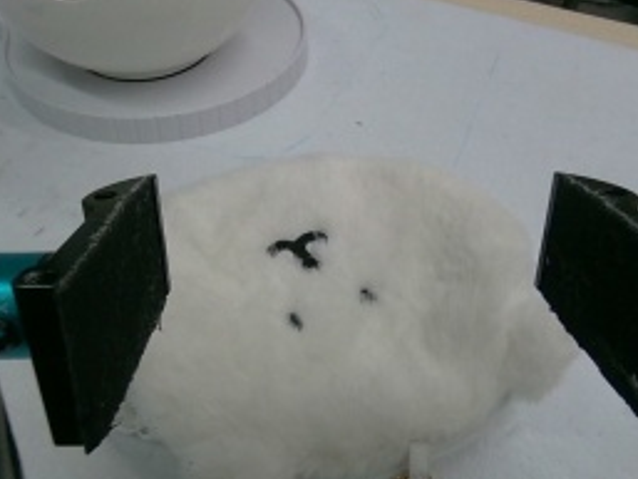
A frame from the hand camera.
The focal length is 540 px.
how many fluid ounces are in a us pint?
there are 16 us fluid ounces in a us pint.
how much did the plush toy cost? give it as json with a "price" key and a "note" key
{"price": null, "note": "can't tell the price from the photo"}
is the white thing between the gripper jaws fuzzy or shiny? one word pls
fuzzy
The surface at x=304, y=338 vs the surface at x=93, y=299: is the first one farther from the camera? Reply YES or NO.
YES
At what distance from the camera does the surface at x=453, y=70 appear? Answer in a sentence.
It's about 12.1 in away.
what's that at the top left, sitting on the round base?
it's a smooth, rounded white object, maybe a bowl, with only its lower part in view.
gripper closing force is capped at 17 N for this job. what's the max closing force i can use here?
the closing force is capped at 17 N.
